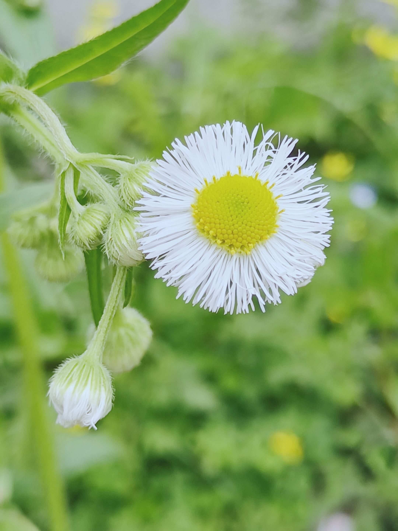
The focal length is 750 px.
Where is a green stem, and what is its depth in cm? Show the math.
Location: (108, 315)
Opposite edges: (94, 356), (124, 267)
Span in the image = √((124 − 94)² + (356 − 267)²) = 94 px
Real span ≈ 1.1 cm
Depth = focal length × real span ÷ span in the image = 750 × 1.1 ÷ 94 = 8.8 cm
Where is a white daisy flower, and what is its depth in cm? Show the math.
Location: (233, 219)
Opposite edges: (144, 192), (326, 246)
Span in the image = √((326 − 144)² + (246 − 192)²) = 190 px
Real span ≈ 2.3 cm
Depth = focal length × real span ÷ span in the image = 750 × 2.3 ÷ 190 = 9.1 cm
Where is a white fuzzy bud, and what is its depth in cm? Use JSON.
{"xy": [81, 392], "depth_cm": 9.0}
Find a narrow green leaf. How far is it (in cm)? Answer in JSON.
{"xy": [63, 213], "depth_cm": 8.8}
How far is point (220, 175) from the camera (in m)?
0.091
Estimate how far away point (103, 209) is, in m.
0.089
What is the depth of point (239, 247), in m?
0.092
